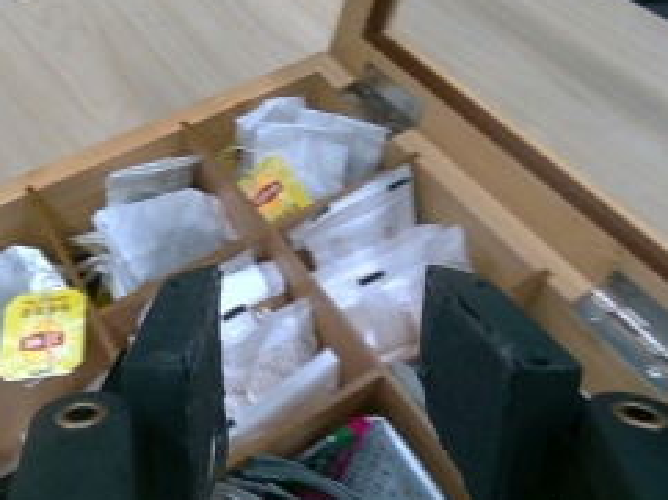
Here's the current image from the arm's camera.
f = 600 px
- the yellow tag at (40, 349) observed depth (centimeters): 19.5
- the yellow tag at (40, 349) aperture needed (centimeters): 2.7
- the hinge at (647, 335) distance from viewpoint (centimeters): 19.1
